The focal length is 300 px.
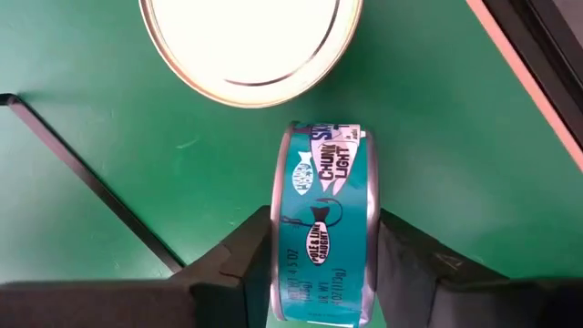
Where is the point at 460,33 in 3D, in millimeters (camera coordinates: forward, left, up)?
(126, -72, 58)

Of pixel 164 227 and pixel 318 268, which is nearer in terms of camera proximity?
pixel 318 268

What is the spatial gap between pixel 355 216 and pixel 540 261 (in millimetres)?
130

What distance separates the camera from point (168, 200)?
188mm

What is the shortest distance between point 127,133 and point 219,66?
4.02 inches

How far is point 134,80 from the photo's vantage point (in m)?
0.166

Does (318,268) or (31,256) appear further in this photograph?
(31,256)

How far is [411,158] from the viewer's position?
0.148 meters

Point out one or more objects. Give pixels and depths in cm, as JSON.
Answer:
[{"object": "tuna can", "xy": [324, 182], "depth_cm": 8.9}, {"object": "teal-labelled can", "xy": [324, 219], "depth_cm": 8.7}]

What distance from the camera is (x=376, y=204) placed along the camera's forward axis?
8.8cm

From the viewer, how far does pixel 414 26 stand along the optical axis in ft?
0.422

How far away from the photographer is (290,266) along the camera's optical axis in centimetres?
8.8

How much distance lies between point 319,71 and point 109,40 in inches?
5.14

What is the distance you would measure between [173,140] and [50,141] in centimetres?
8.9

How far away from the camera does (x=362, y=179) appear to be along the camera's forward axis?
89mm

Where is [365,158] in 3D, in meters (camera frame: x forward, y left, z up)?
(0.092, -0.022, 0.002)

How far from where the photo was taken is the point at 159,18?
0.355 ft
